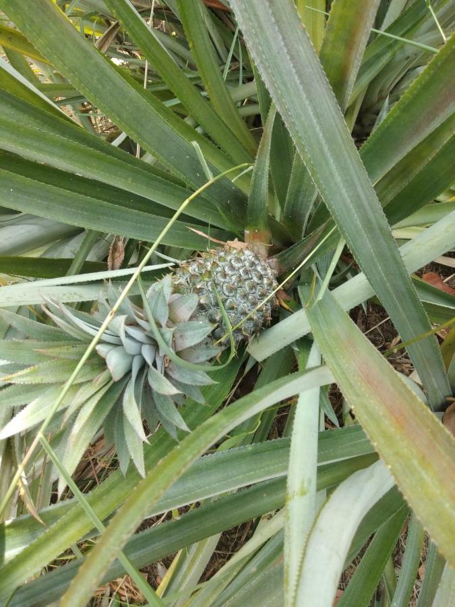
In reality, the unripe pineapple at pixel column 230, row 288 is 0.095 m wide.
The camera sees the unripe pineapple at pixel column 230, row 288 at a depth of 0.508 m.
